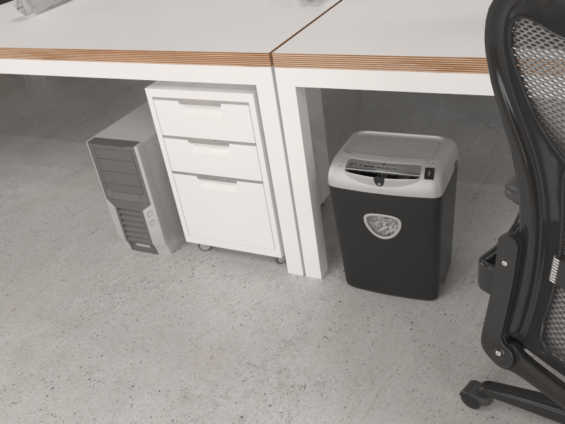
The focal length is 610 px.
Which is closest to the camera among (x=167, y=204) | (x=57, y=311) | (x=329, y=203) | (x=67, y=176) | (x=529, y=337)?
(x=529, y=337)

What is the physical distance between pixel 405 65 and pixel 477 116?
5.06 feet

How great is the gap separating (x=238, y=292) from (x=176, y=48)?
800 mm

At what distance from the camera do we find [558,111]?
846 millimetres

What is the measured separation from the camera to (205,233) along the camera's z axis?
2.14m

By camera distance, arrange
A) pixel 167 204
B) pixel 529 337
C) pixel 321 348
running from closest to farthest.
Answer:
pixel 529 337 → pixel 321 348 → pixel 167 204

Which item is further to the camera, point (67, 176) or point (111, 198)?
point (67, 176)

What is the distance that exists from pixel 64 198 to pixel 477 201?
1.79 meters

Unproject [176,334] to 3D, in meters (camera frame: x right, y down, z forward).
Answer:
(-0.33, 0.38, 1.89)

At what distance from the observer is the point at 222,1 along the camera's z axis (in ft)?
7.35

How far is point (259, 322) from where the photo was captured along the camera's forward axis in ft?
6.17

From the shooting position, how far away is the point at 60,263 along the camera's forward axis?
232 centimetres

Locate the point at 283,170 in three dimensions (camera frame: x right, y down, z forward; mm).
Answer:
(2, -127, 1833)

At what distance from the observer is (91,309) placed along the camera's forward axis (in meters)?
2.05

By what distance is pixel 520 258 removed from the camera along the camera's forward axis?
1.01 m

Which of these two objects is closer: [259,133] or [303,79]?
[303,79]

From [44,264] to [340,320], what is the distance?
1182 millimetres

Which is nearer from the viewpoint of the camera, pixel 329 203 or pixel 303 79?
pixel 303 79

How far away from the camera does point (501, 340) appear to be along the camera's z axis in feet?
3.48

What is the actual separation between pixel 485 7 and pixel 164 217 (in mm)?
1274

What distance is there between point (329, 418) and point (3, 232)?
67.0 inches

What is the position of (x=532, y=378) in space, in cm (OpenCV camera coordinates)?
(43, 28, 102)

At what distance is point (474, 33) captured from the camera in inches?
60.7
